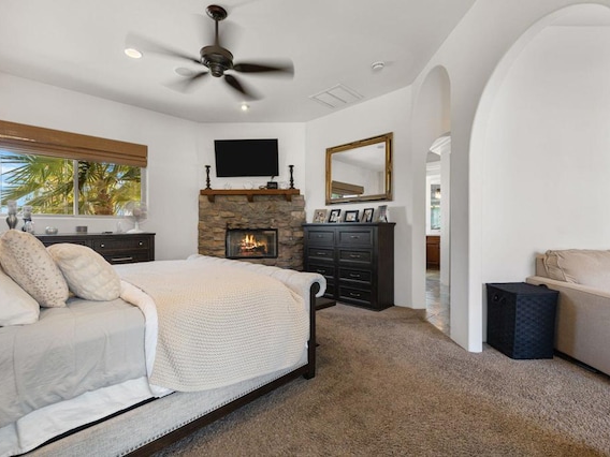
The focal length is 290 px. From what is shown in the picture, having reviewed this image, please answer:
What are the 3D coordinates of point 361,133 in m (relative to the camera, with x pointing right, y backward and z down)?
(0.83, -4.14, -1.39)

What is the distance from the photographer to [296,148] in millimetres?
4820

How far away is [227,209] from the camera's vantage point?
4726mm

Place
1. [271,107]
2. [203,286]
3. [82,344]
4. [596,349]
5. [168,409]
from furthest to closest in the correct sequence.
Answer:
[271,107]
[596,349]
[203,286]
[168,409]
[82,344]

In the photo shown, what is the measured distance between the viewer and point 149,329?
1.24 metres

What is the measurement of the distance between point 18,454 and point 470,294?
271 cm

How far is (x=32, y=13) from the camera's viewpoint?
2.35 meters

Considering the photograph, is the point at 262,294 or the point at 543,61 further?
the point at 543,61

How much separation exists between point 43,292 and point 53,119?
348 cm

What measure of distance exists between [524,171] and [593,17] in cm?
118

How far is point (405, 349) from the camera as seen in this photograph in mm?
2388

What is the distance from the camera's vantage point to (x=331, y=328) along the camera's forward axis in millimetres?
2872

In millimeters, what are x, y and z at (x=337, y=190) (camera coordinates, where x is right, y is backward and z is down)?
(514, -4413, -591)

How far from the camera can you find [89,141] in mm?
3792

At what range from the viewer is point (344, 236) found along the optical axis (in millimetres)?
3845

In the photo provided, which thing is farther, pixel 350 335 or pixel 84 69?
pixel 84 69

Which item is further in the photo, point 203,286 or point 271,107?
point 271,107

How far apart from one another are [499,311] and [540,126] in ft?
5.53

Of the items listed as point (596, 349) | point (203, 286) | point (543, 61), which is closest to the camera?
point (203, 286)

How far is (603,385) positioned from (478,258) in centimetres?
106

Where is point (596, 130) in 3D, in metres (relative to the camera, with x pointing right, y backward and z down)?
(2.62, -2.51, -0.88)

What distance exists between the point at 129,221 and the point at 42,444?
3.66 meters

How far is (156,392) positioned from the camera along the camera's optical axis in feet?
4.17
